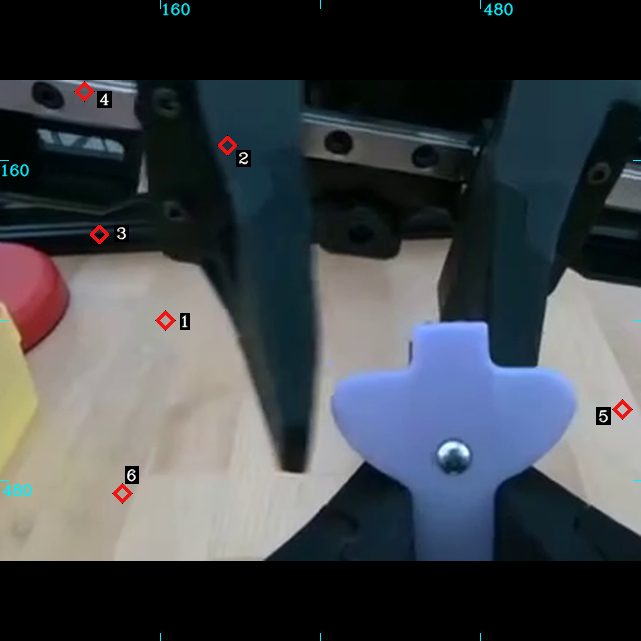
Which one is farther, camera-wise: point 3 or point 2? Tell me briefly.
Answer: That would be point 3.
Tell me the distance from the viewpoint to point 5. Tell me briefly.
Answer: It's roughly 31.3 centimetres from the lens.
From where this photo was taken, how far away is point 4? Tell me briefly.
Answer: Close to 13.1 centimetres.
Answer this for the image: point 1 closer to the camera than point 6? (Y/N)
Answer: N
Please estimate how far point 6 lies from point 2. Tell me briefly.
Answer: 26.1 centimetres or so.
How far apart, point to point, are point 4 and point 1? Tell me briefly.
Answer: Around 30.6 centimetres.
